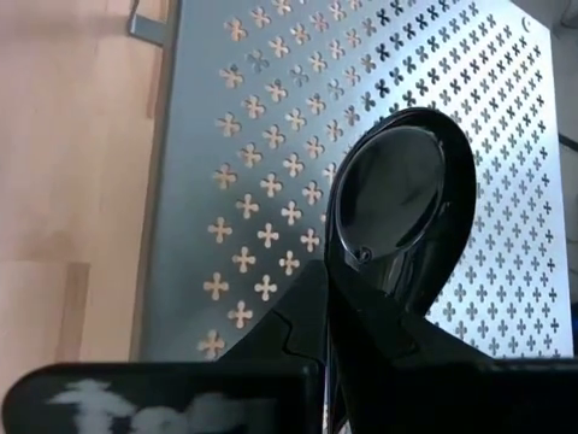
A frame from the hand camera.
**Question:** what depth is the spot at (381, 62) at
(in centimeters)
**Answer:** That's 15.7 cm.

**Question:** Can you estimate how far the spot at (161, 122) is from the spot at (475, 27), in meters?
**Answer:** approx 0.171 m

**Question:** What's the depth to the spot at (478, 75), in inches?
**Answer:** 7.7 in or so.

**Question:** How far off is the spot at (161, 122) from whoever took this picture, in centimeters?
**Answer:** About 11.1 cm.

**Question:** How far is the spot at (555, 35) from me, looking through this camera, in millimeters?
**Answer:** 2486 mm from the camera.

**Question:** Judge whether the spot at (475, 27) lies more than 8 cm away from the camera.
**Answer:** Yes

